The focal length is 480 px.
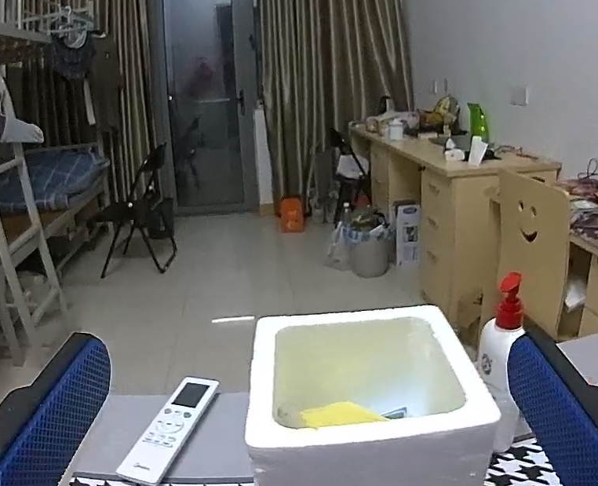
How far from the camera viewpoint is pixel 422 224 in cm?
220.7

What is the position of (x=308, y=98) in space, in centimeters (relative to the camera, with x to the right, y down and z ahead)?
(7.4, -109.7, 357.3)

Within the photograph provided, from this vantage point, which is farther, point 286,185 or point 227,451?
point 286,185

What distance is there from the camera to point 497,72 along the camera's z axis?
2.272m

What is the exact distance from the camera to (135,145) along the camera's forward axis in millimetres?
3532

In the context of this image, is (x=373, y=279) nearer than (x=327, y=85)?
Yes

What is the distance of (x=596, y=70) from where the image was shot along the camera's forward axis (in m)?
1.505

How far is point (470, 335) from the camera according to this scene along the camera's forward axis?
195.6 centimetres

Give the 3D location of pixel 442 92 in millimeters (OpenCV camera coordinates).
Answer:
(968, -1003, 3046)

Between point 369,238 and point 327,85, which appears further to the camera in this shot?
point 327,85

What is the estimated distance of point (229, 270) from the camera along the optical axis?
2.823m

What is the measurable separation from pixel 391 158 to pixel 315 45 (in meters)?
1.362

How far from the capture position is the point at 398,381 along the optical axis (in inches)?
17.38

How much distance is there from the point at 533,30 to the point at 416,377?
2.048 m

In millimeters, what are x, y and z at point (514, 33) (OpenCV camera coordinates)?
(1059, -1004, 2034)

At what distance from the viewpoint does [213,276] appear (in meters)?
2.752

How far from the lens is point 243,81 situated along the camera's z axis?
143.81 inches

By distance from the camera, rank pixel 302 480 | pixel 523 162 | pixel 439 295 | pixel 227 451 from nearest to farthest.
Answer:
pixel 302 480 → pixel 227 451 → pixel 523 162 → pixel 439 295

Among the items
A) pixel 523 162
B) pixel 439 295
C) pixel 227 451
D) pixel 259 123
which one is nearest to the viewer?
pixel 227 451

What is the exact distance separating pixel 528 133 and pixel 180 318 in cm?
189.8

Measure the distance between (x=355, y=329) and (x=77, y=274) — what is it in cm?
275.6

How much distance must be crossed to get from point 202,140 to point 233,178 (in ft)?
1.331
